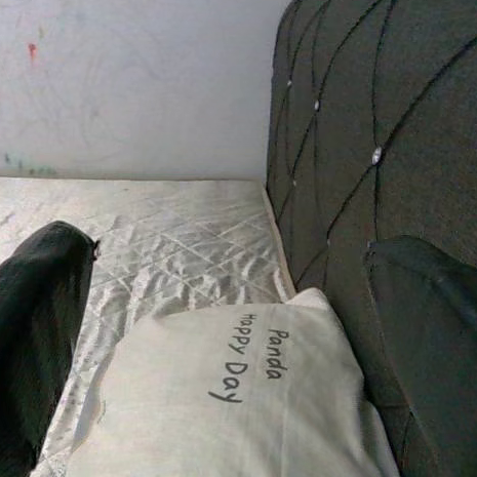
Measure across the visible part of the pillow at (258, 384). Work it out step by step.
Physical size ≈ 30.1 cm
Endpoints: (92, 384), (362, 384)
Apparent size = 362 − 92 = 270 px
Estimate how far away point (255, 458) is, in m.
0.334
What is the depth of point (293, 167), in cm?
85.0
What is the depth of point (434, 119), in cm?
33.6
